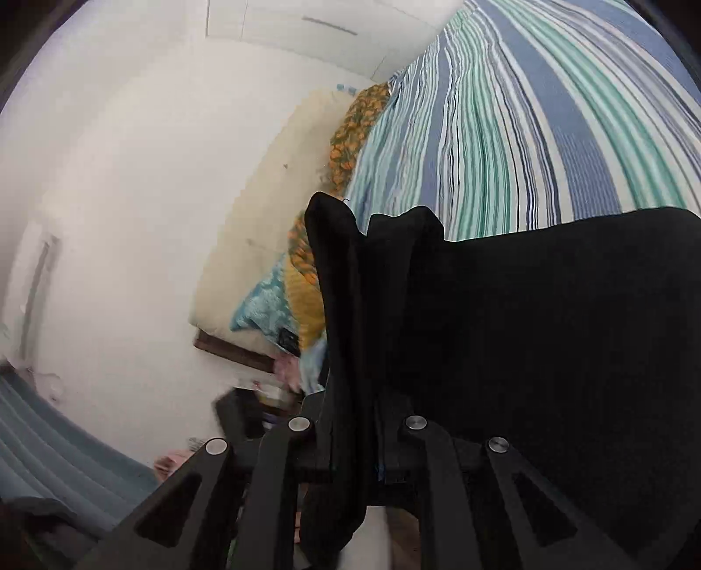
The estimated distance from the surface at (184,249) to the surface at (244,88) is 1.27 meters.
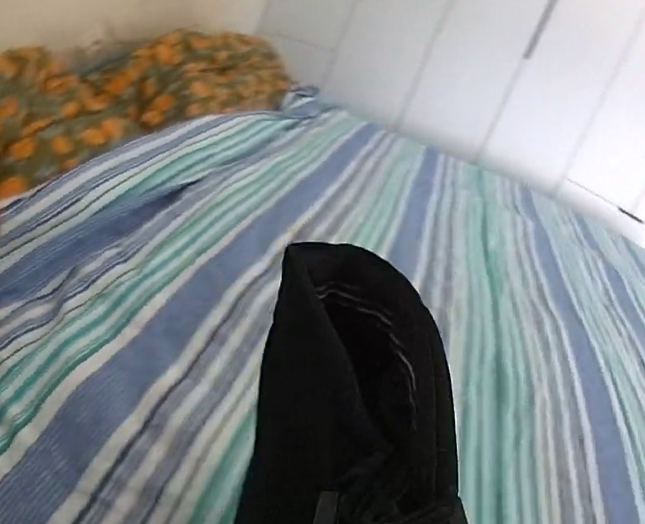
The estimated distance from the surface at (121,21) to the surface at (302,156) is 0.51 meters.
